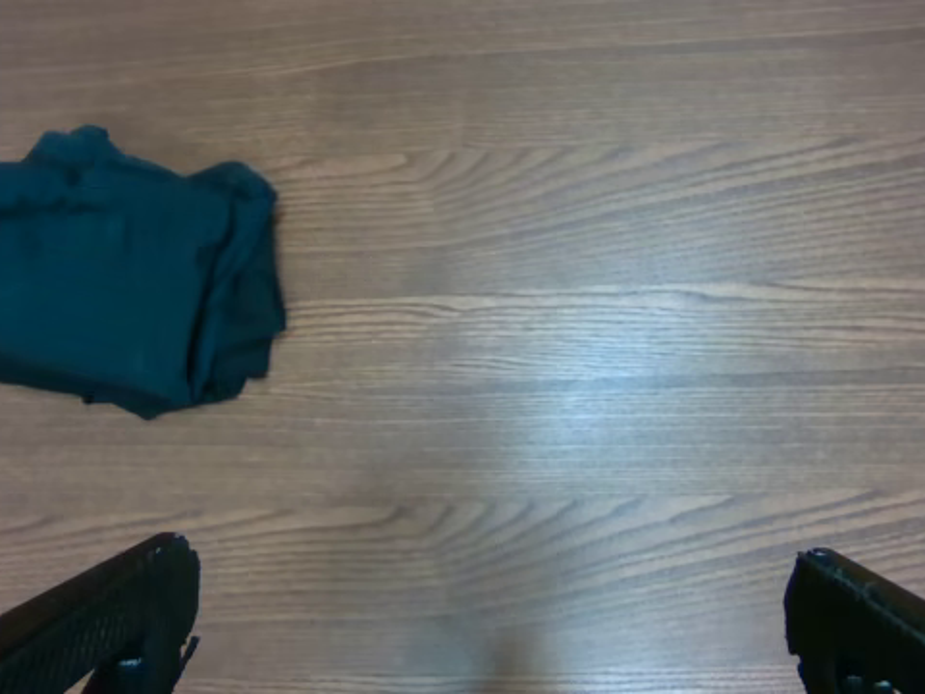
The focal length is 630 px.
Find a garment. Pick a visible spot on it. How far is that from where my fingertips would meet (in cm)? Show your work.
Where the fingertips would meet: at (491, 570), depth ≈ 9.5 cm
Garment: at (124, 311), depth ≈ 42.3 cm
Forward = object depth − fingertip depth = 42.3 − 9.5 = 32.8 cm
Right of the fingertips ≈ -25.3 cm
Down from the fingertips ≈ -5.9 cm
Straight-line distance = √(forward² + right² + down²) = √(32.8² + (-25.3)² + (-5.9)²) = 41.8 cm
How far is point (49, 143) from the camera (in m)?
0.458
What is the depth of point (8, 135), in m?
0.531
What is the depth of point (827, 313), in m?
0.489
